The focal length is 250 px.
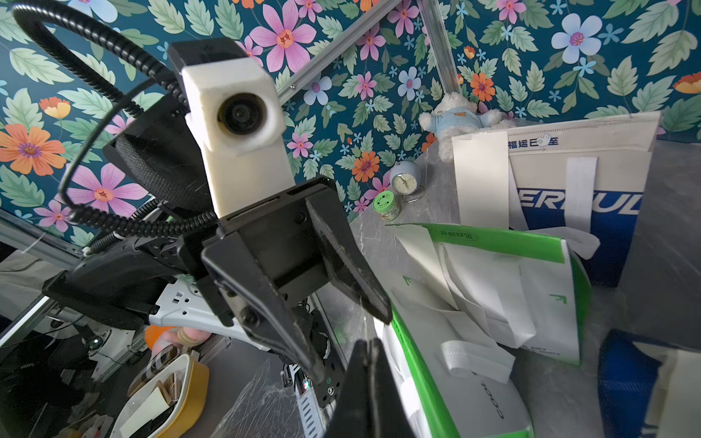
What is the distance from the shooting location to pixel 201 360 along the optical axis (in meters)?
0.755

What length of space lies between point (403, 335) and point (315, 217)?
0.460 ft

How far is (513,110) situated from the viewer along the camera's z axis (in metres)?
0.691

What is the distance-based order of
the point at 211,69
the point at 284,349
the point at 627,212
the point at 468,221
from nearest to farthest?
the point at 211,69 < the point at 284,349 < the point at 627,212 < the point at 468,221

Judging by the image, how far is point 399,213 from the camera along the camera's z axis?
0.698 metres

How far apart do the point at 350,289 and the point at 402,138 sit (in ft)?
2.387

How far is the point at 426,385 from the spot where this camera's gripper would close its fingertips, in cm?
13.1

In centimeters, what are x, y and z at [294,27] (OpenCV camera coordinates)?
(-15.9, -40.5, 57.2)

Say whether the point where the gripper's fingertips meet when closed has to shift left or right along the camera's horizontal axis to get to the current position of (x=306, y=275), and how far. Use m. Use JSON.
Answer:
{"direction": "left", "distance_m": 0.039}

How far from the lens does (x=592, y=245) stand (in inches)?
9.78

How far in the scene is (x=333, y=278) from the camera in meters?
0.170

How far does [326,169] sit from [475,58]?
50.1cm

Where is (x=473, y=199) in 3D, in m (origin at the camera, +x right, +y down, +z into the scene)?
(0.166, -0.019, 0.365)

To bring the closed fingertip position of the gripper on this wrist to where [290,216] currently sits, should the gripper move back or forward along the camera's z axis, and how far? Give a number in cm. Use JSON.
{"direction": "forward", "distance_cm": 5.7}

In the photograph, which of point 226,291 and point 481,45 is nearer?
point 226,291

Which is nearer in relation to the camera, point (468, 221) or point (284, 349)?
point (284, 349)

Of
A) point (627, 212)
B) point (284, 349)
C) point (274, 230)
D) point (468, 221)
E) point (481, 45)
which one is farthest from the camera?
point (481, 45)

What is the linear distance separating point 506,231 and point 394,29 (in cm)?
64.0

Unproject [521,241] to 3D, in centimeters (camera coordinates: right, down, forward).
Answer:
(14.4, 2.4, 22.2)

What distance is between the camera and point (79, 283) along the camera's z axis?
0.282 meters

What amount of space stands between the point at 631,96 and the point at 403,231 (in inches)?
21.13

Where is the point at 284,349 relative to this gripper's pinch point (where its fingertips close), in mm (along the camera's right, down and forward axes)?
(-41, 16, 34)

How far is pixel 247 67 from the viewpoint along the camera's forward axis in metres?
0.104

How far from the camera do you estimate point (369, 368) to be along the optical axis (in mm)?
77

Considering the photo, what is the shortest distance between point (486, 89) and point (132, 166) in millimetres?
811

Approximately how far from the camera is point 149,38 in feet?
1.593

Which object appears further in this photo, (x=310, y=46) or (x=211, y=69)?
(x=310, y=46)
